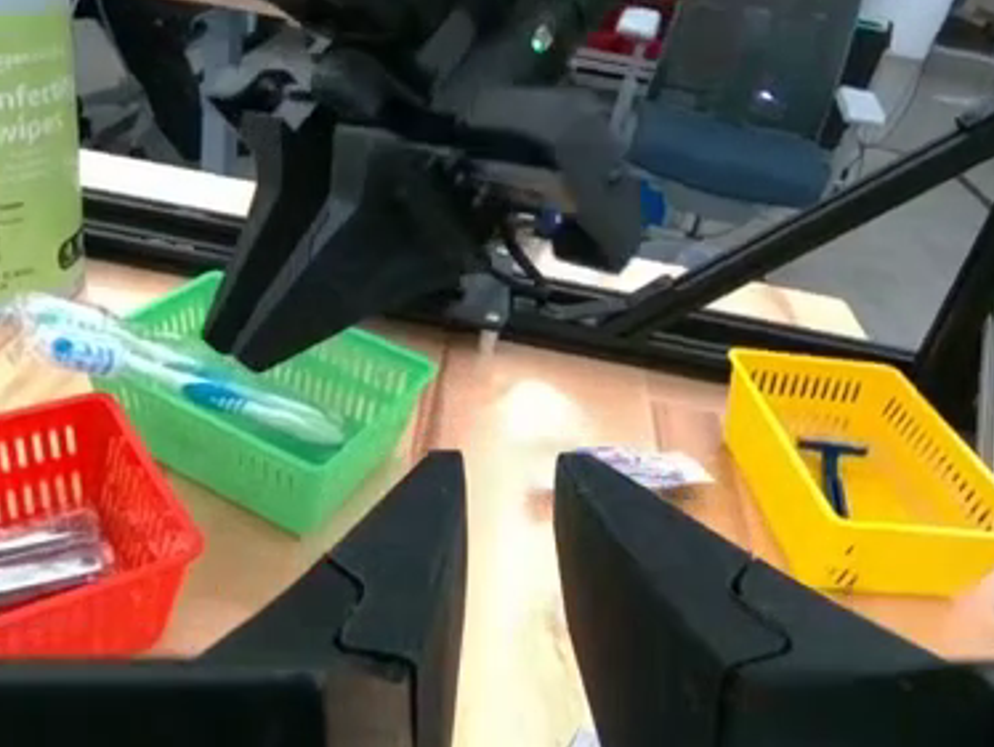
### To slip past the green basket at pixel (288,482) without contact, should the gripper travel along the right or left part of the frame?
Right.

### Scanning this image right to left, as in Arabic, would you reach the green basket at pixel (288,482) after or before the centre?
After.

